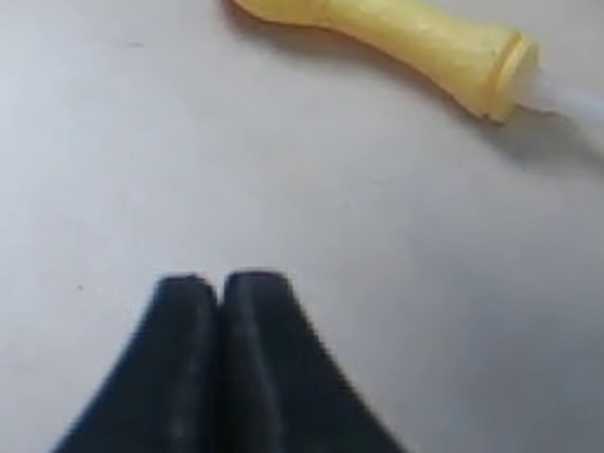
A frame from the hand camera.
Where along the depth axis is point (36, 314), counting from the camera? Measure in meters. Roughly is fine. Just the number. 0.46
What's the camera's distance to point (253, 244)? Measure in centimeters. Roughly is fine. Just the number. 48
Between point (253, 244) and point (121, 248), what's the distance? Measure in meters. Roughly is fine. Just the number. 0.05
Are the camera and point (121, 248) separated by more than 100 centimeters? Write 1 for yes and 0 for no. 0
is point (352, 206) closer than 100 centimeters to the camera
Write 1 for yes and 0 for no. 1
